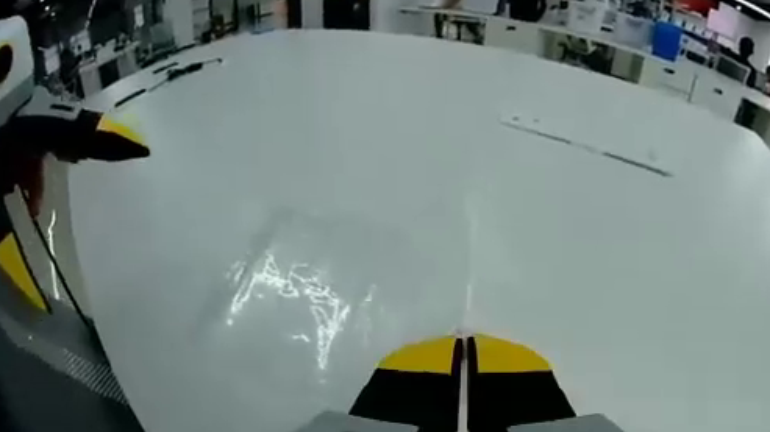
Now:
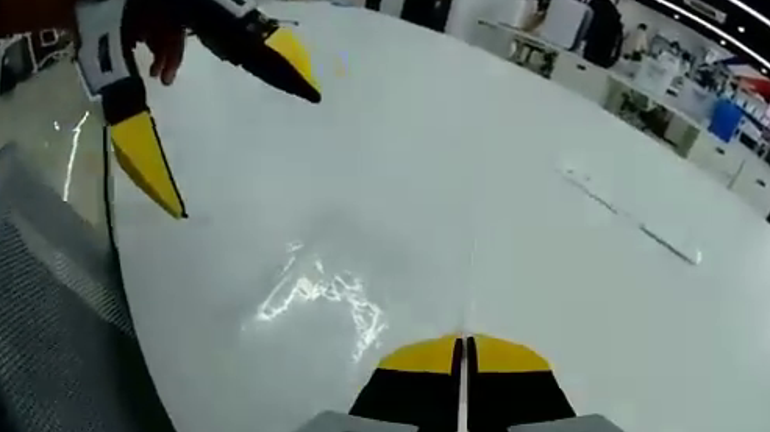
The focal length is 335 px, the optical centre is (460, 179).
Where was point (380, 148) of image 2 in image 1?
[316, 145]
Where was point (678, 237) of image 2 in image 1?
[645, 153]
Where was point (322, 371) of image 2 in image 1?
[297, 375]
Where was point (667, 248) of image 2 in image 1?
[637, 165]
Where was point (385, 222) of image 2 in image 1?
[332, 210]
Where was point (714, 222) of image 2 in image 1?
[679, 132]
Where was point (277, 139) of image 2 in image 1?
[216, 166]
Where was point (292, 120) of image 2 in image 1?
[231, 141]
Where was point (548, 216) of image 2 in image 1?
[502, 162]
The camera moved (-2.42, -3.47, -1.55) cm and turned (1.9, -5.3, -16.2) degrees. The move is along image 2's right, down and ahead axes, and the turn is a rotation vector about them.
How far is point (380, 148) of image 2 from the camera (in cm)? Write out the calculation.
In image 1: (316, 145)
Lens distortion: too large to triangulate
Depth by eye ≈ 44.2 cm
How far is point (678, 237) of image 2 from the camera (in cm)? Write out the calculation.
In image 1: (645, 153)
Lens distortion: too large to triangulate
Depth by eye ≈ 48.7 cm
